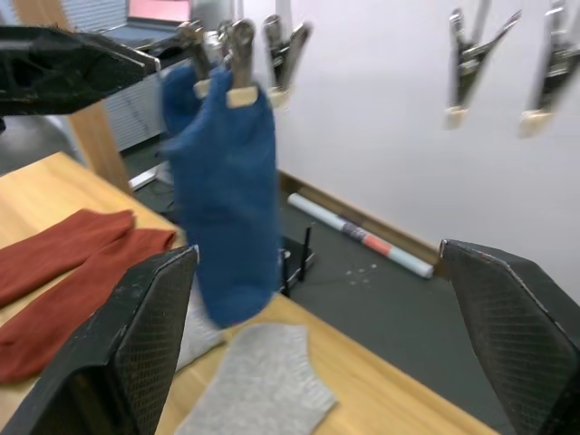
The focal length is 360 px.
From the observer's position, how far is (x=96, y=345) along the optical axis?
0.059m

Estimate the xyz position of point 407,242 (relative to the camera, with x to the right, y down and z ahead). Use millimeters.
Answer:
(404, 98, 1222)

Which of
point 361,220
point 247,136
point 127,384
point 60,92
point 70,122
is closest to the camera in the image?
point 127,384

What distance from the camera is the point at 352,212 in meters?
1.328

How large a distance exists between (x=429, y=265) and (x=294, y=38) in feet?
3.705

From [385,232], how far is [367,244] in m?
0.078

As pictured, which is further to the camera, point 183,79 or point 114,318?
point 183,79

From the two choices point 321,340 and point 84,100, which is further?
point 321,340

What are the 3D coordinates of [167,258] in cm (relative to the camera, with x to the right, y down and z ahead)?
(-3.0, 1.1, 8.6)

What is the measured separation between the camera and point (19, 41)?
12.8cm

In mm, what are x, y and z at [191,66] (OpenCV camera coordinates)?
(-67, -100, 240)

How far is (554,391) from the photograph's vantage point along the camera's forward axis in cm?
6.1

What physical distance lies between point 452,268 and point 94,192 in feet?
1.563

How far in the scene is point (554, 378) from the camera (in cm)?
6.1

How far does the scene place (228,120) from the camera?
219 mm

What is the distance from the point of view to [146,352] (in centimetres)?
6.8

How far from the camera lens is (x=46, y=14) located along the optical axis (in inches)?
15.43

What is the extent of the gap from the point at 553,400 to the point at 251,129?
0.211 metres

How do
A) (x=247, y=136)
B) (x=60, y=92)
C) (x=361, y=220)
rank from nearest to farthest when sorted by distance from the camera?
1. (x=60, y=92)
2. (x=247, y=136)
3. (x=361, y=220)

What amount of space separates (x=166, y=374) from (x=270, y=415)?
21.1 cm

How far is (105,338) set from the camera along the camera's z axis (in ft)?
0.198

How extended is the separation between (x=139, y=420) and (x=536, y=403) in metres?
0.074

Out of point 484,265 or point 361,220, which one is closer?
point 484,265
